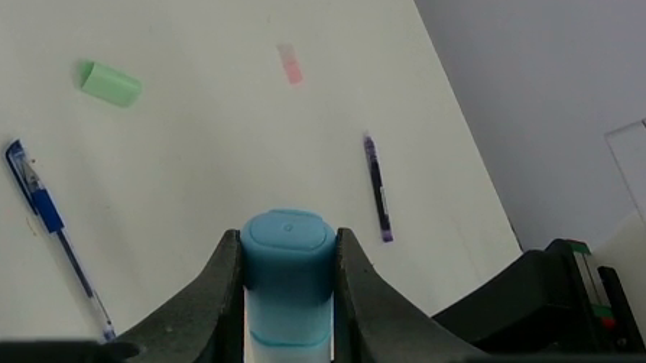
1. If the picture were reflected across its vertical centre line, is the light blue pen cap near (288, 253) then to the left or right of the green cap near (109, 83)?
left
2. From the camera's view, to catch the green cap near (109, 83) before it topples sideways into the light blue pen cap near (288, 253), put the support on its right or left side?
right
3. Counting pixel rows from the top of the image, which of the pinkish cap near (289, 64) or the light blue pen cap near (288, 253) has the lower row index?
the pinkish cap
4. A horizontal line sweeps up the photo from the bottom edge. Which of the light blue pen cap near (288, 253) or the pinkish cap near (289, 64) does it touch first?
the light blue pen cap
